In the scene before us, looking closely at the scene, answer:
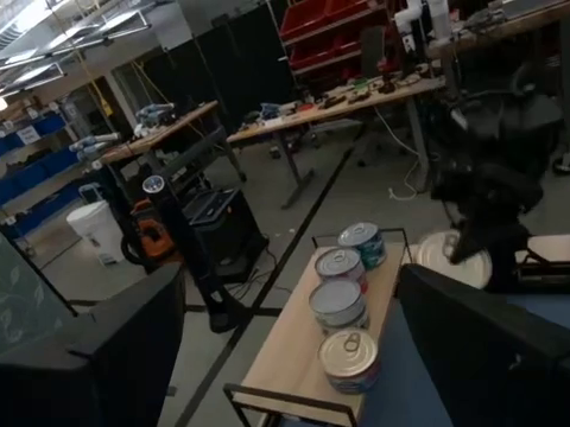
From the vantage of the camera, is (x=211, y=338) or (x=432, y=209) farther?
(x=432, y=209)

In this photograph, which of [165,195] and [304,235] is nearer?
[165,195]

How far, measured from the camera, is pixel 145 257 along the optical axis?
10.184 feet

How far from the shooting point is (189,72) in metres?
5.14

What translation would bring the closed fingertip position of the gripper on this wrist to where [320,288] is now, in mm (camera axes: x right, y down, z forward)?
(54, 107, 539)

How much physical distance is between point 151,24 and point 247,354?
16.890 ft

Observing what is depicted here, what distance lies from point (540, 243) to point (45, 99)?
6.37m

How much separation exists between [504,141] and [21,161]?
610.5cm

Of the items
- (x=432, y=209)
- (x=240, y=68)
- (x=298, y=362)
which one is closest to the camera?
(x=298, y=362)

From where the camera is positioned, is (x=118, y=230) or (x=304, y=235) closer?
(x=304, y=235)

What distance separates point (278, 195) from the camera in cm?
385.3

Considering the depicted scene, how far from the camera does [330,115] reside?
2.89 meters

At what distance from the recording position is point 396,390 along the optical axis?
0.68 meters

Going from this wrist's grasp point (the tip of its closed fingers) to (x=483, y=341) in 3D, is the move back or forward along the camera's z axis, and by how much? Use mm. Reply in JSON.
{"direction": "back", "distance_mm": 34}

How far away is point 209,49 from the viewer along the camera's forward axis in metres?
4.92

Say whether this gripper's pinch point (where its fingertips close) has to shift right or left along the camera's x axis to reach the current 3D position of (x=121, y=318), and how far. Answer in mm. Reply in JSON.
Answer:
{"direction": "left", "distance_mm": 34}

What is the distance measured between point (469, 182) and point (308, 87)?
3578 mm

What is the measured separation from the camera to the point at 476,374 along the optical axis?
0.08 metres

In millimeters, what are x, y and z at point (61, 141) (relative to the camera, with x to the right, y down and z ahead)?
(-3330, -1069, 5494)

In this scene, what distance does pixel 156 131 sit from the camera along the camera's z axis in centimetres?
382.2

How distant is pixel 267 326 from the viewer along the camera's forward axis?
7.312ft

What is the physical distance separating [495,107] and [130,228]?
3.13 meters

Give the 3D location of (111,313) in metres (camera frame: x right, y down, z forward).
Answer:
(-0.034, 0.020, 0.072)

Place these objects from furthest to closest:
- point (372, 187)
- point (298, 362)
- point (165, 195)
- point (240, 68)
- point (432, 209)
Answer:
point (240, 68), point (372, 187), point (432, 209), point (165, 195), point (298, 362)

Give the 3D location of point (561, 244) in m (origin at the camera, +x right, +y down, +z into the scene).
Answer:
(0.576, 0.066, 0.831)

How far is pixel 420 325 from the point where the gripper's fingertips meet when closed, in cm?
3.4

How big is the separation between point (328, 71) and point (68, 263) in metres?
3.56
